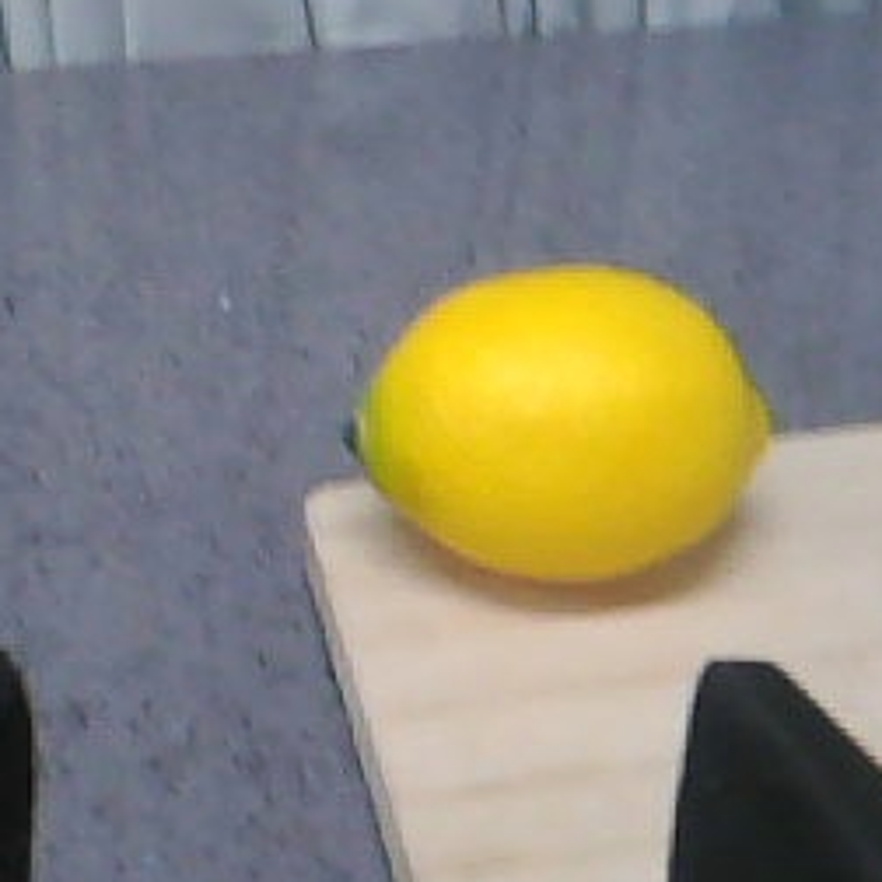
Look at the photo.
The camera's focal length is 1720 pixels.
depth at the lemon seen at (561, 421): 35.3 cm
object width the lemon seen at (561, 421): 7.8 cm
